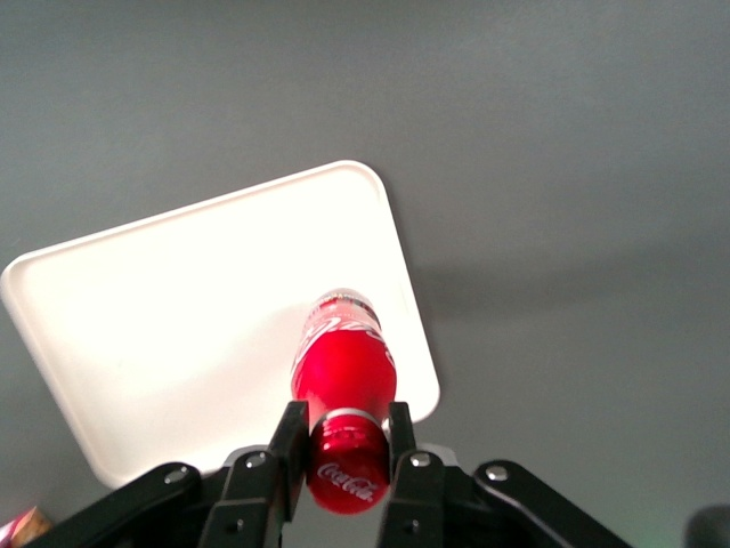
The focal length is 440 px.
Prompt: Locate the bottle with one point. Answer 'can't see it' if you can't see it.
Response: x=340, y=371

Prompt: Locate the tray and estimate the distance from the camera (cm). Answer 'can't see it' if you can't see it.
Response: x=171, y=331, 42.2 cm

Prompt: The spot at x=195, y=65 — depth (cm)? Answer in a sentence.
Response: From the look of it, the spot at x=195, y=65 is 37.9 cm from the camera.

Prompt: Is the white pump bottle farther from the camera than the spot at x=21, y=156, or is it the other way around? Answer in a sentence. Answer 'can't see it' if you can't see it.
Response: can't see it

